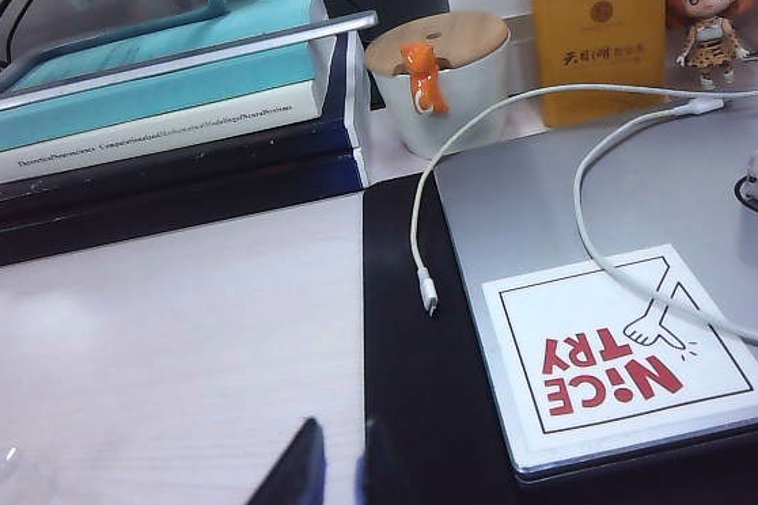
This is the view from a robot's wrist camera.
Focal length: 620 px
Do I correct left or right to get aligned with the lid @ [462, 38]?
right
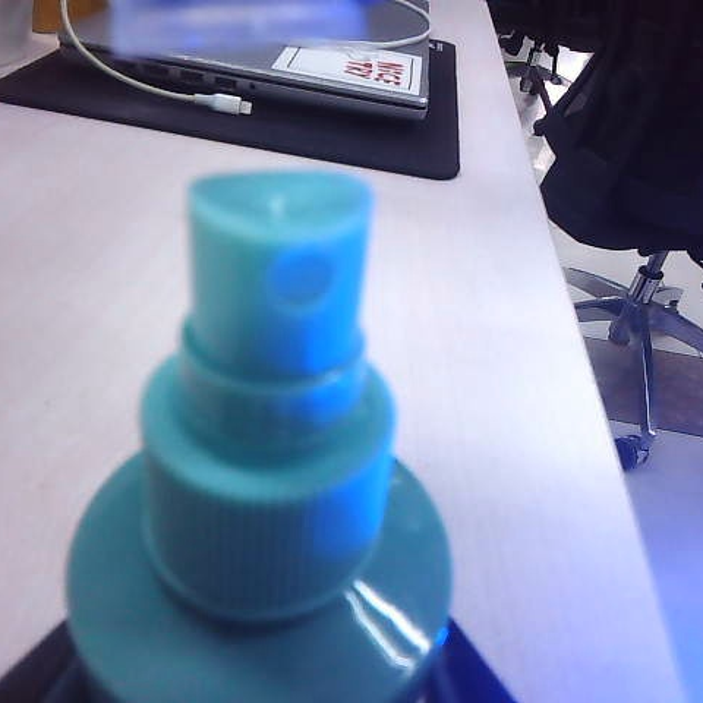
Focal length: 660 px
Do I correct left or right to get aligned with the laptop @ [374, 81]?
right
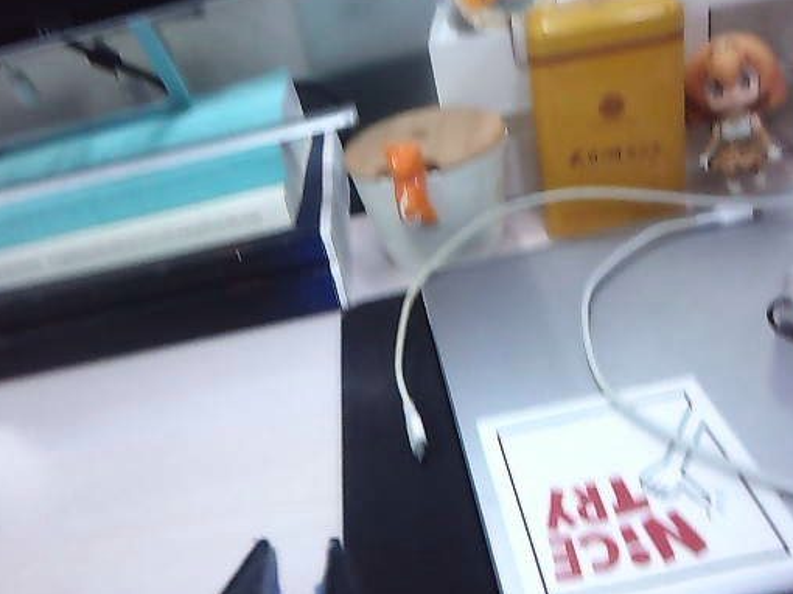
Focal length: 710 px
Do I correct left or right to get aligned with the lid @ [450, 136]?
right
